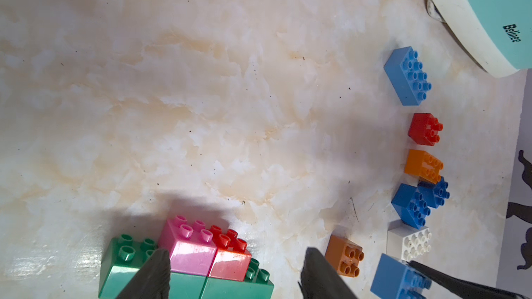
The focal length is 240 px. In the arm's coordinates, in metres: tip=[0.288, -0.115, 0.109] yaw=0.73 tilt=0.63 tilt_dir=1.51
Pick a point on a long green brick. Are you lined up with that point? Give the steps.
Long green brick: at (225, 293)
Going straight down, the gripper lands at: (175, 195)
Offset right in the image ~ 0.027 m
Offset up in the image ~ -0.063 m
Image right, in the arm's axes = (cos(yaw), sin(yaw)) = (cos(0.73), sin(0.73)) = (0.745, 0.667)
Image up, in the arm's axes = (-sin(yaw), cos(yaw)) = (-0.667, 0.745)
Move = offset right * image right + offset up * image up = 0.027 * (0.745, 0.667) + (-0.063) * (-0.667, 0.745) = (0.062, -0.029) m
New position = tip + move = (0.288, -0.115) + (0.062, -0.029) = (0.350, -0.144) m
Length of the move = sqrt(0.062**2 + (-0.029)**2) = 0.068 m
Lined up (within 0.02 m)? 0.068 >= 0.02, so no
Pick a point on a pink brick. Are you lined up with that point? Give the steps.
Pink brick: at (187, 240)
Going straight down, the gripper lands at: (175, 195)
Offset right in the image ~ 0.000 m
Offset up in the image ~ -0.020 m
Image right, in the arm's axes = (cos(yaw), sin(yaw)) = (cos(0.73), sin(0.73)) = (0.745, 0.667)
Image up, in the arm's axes = (-sin(yaw), cos(yaw)) = (-0.667, 0.745)
Move = offset right * image right + offset up * image up = 0.000 * (0.745, 0.667) + (-0.020) * (-0.667, 0.745) = (0.013, -0.015) m
New position = tip + move = (0.288, -0.115) + (0.013, -0.015) = (0.301, -0.130) m
Length of the move = sqrt(0.013**2 + (-0.015)**2) = 0.01985 m
Lined up (within 0.02 m)? 0.01985 < 0.02, so yes
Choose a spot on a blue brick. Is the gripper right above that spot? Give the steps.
Blue brick: at (399, 283)
Going straight down, the gripper lands at: (175, 195)
Offset right in the image ~ 0.158 m
Offset up in the image ~ -0.069 m
Image right, in the arm's axes = (cos(yaw), sin(yaw)) = (cos(0.73), sin(0.73)) = (0.745, 0.667)
Image up, in the arm's axes = (-sin(yaw), cos(yaw)) = (-0.667, 0.745)
Move = offset right * image right + offset up * image up = 0.158 * (0.745, 0.667) + (-0.069) * (-0.667, 0.745) = (0.164, 0.054) m
New position = tip + move = (0.288, -0.115) + (0.164, 0.054) = (0.452, -0.061) m
Length of the move = sqrt(0.164**2 + 0.054**2) = 0.173 m
Lined up (within 0.02 m)? 0.173 >= 0.02, so no
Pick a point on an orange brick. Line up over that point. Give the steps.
Orange brick: at (422, 165)
Going straight down, the gripper lands at: (175, 195)
Offset right in the image ~ 0.318 m
Offset up in the image ~ -0.004 m
Image right, in the arm's axes = (cos(yaw), sin(yaw)) = (cos(0.73), sin(0.73)) = (0.745, 0.667)
Image up, in the arm's axes = (-sin(yaw), cos(yaw)) = (-0.667, 0.745)
Move = offset right * image right + offset up * image up = 0.318 * (0.745, 0.667) + (-0.004) * (-0.667, 0.745) = (0.240, 0.209) m
New position = tip + move = (0.288, -0.115) + (0.240, 0.209) = (0.528, 0.094) m
Length of the move = sqrt(0.240**2 + 0.209**2) = 0.318 m
Lined up already (within 0.02 m)? 0.318 >= 0.02, so no
